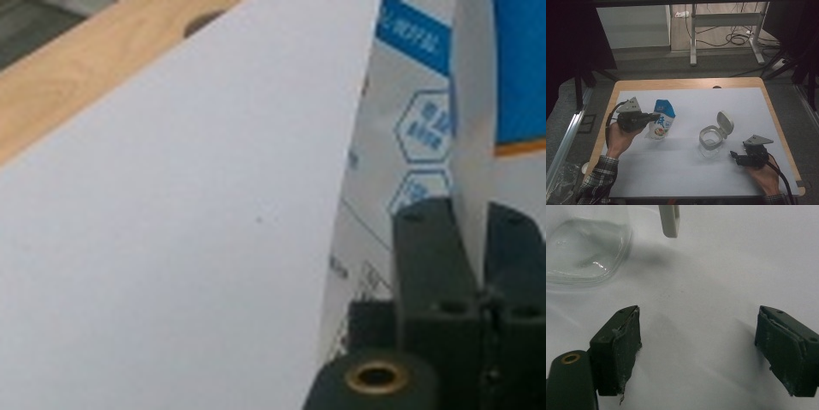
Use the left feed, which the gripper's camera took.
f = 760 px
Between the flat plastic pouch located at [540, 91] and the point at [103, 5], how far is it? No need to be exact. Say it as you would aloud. One hundred eighty-two centimetres
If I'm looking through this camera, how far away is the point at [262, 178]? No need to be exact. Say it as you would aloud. Thirty-seven centimetres
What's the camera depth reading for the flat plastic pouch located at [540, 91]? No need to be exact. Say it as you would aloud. Twelve centimetres
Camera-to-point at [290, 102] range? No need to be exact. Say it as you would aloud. Forty-one centimetres
